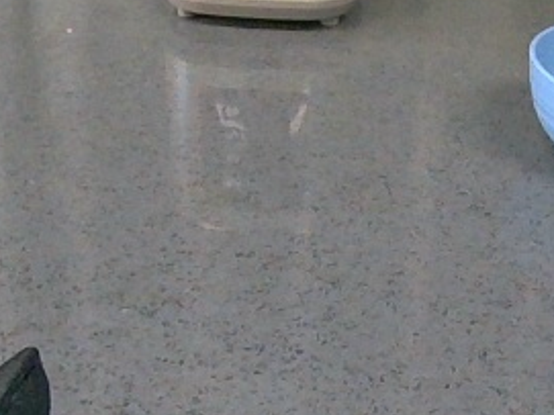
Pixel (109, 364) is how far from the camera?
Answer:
30.6 centimetres.
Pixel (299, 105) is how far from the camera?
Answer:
50.1 centimetres.
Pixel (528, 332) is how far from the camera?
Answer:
32.5 centimetres.
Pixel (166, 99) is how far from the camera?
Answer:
50.6 centimetres.
